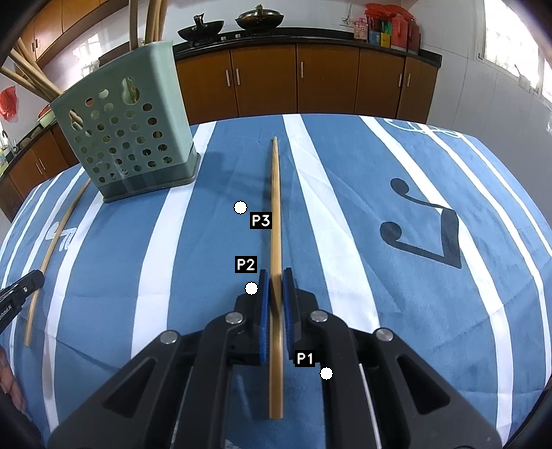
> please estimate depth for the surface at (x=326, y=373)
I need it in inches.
2.0 in.
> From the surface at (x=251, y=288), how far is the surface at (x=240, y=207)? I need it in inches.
2.9 in.
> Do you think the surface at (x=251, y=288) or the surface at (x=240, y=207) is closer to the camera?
The surface at (x=251, y=288).
